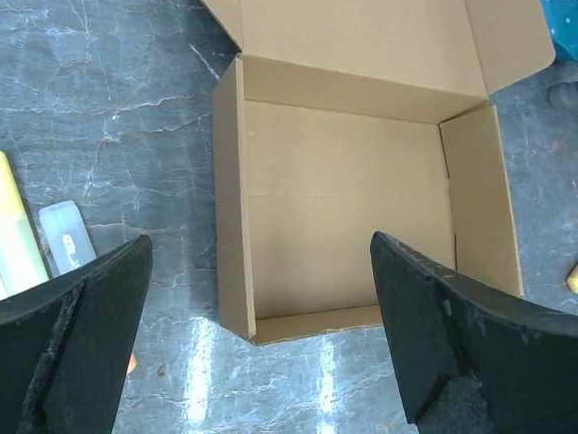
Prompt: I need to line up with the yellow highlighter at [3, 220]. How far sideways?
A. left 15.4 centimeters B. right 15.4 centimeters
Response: A. left 15.4 centimeters

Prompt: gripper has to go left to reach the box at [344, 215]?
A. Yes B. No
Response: B. No

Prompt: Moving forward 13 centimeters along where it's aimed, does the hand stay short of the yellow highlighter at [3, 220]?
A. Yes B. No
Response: B. No

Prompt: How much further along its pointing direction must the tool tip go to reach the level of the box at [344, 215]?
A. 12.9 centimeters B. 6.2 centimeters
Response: A. 12.9 centimeters

